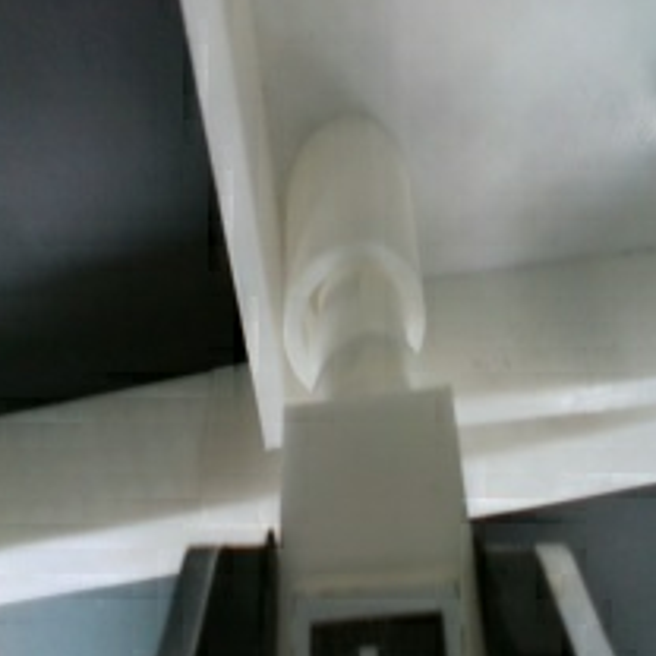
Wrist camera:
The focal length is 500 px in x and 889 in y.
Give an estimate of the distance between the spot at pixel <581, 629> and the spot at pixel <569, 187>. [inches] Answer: 3.4 in.
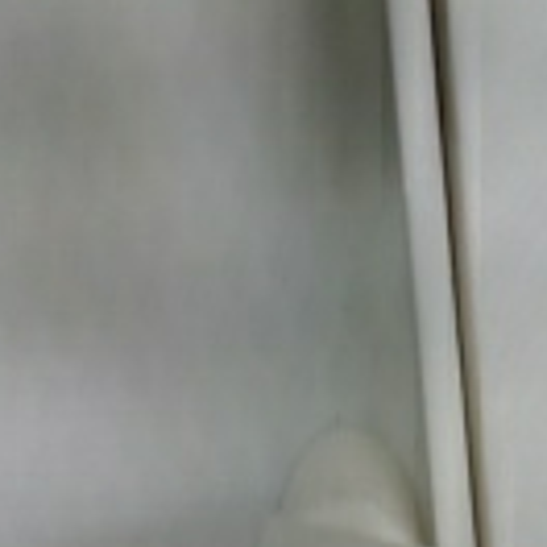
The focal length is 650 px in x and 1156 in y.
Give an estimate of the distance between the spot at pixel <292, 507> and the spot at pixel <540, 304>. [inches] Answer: 2.4 in.
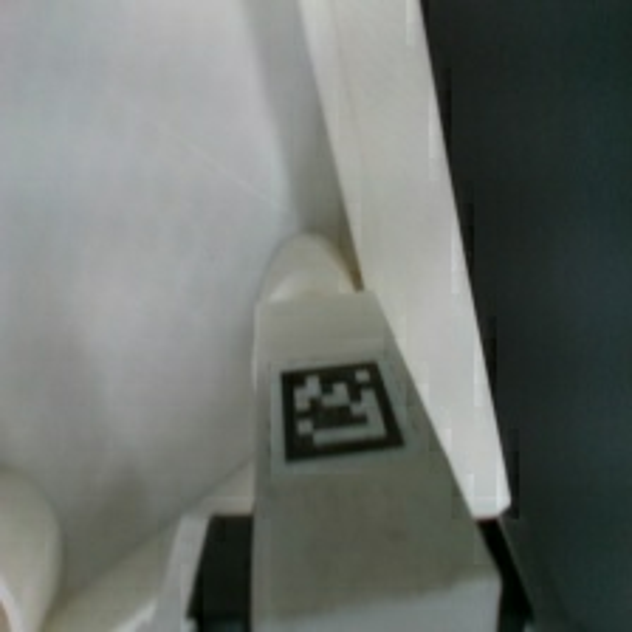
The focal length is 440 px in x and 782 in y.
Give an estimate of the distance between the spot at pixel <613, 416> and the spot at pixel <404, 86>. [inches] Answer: 4.6 in.
